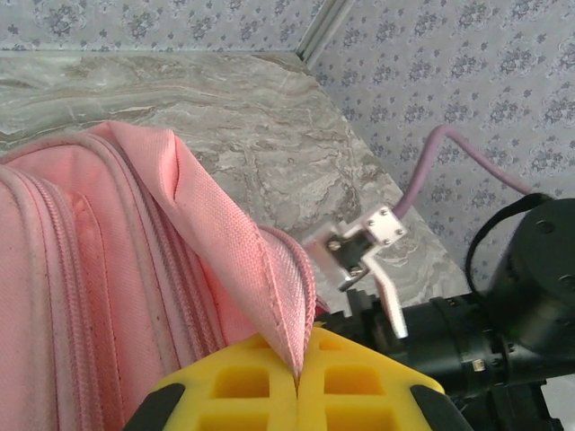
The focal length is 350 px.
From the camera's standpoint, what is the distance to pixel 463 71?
67.3 centimetres

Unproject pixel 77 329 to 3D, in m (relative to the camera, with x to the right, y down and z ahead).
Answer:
(-0.064, 0.034, 0.104)

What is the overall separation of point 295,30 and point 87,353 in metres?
0.857

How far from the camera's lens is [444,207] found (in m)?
0.780

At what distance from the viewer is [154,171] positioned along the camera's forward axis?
101 millimetres

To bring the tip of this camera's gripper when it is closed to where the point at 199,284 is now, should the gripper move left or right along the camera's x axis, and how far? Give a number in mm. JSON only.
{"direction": "left", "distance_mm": 30}

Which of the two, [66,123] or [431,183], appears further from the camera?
[431,183]

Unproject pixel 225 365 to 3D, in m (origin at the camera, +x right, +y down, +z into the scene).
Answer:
(-0.013, 0.030, 0.071)

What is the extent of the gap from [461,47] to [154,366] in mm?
760

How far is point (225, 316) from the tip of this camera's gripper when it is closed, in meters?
0.025

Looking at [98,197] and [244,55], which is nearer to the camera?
[98,197]

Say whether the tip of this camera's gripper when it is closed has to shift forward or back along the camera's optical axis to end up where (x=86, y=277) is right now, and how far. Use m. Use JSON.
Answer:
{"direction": "forward", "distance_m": 0.018}

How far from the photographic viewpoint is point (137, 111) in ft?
1.710

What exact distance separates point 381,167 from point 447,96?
191mm

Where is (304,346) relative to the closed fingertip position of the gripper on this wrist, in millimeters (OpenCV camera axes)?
(1, -7, -17)

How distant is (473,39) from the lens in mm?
646

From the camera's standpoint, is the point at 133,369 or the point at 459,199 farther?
the point at 459,199

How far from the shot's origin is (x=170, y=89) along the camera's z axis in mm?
577

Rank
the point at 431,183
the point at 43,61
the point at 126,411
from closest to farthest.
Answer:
the point at 126,411, the point at 43,61, the point at 431,183

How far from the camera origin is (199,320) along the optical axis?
0.106 m

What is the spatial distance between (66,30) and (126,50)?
0.089 m

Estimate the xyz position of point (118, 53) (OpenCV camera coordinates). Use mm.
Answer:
(-280, -262, 563)

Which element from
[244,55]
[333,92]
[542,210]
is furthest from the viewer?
[333,92]

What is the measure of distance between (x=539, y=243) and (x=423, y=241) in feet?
1.903

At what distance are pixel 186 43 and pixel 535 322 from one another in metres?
0.694

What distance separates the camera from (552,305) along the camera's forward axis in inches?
5.64

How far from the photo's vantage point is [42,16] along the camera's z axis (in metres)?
0.477
